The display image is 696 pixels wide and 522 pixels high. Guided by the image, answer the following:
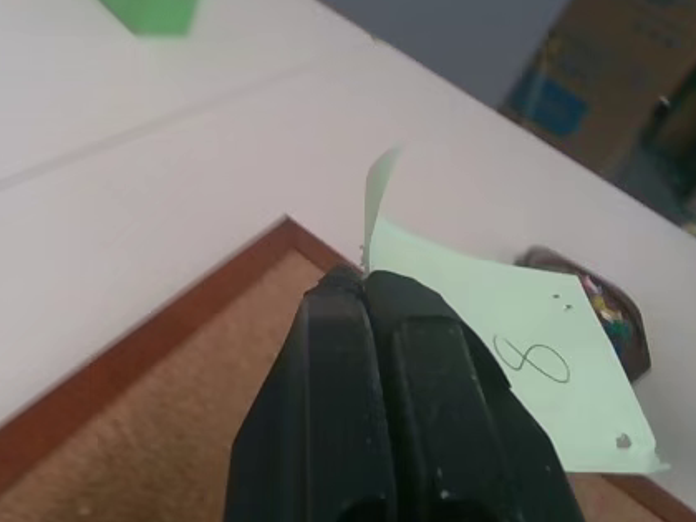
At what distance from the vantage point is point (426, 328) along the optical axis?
73 millimetres

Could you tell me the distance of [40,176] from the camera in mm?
297

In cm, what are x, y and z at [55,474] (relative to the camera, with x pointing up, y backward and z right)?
(-6.5, -19.4, -8.8)

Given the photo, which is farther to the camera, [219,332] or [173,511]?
[219,332]

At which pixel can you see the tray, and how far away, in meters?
(623, 320), 0.413 meters

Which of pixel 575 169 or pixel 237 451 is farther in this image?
pixel 575 169

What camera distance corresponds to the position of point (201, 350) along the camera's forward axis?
25.6cm

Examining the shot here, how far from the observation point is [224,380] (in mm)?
250

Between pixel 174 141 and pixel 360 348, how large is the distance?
12.63 inches

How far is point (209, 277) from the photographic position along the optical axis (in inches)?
11.25

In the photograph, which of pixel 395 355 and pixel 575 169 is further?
pixel 575 169

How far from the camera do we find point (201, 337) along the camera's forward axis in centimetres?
26.1

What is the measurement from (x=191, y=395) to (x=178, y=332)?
0.03 meters

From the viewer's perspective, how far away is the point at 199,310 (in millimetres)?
270

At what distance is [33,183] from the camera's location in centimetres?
29.1

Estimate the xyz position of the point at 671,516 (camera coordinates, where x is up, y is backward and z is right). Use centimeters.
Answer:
(-11.5, -30.6, 14.6)

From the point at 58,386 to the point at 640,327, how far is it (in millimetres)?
355

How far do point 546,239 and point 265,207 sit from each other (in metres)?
0.23
